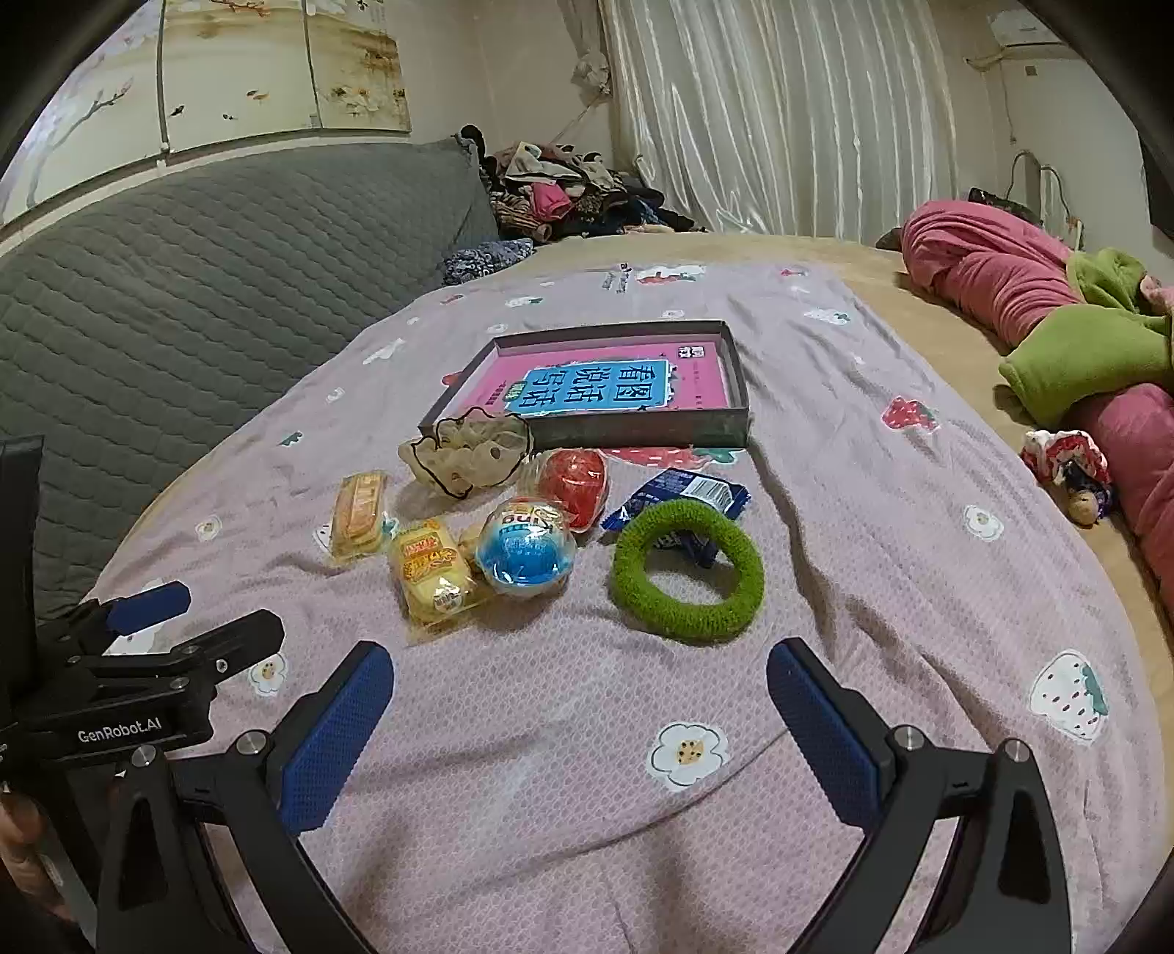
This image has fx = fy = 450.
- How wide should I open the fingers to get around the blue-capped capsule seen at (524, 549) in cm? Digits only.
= 5.3
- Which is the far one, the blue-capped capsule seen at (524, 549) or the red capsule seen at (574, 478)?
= red capsule
